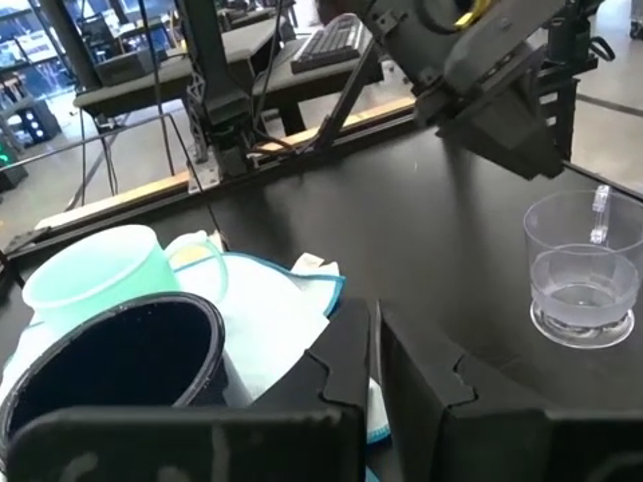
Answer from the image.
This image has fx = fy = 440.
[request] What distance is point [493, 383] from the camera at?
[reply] That's 6.3 centimeters.
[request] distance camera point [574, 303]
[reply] Close to 27.8 centimeters.
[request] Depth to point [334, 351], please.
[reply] The camera is 7.4 centimeters from point [334, 351].
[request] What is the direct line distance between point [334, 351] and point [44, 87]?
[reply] Estimated: 521.5 centimeters.
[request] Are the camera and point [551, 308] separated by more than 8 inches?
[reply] yes
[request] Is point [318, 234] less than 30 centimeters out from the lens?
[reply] no
